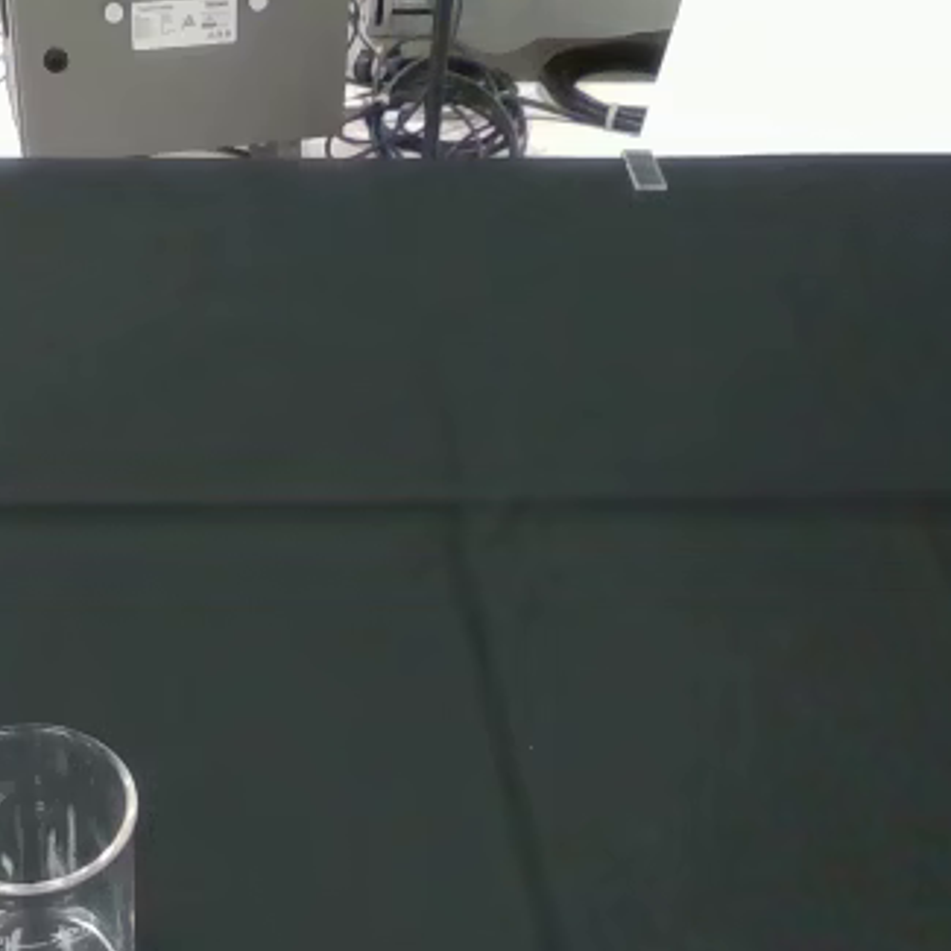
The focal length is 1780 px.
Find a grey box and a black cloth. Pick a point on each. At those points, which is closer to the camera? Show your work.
Grey box: at (162, 16), depth ≈ 211.1 cm
Black cloth: at (583, 756), depth ≈ 68.9 cm
Depths: 68.9 < 211.1
Closer: black cloth
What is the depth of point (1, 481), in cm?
81.0
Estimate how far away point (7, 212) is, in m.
0.995
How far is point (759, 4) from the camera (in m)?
1.442
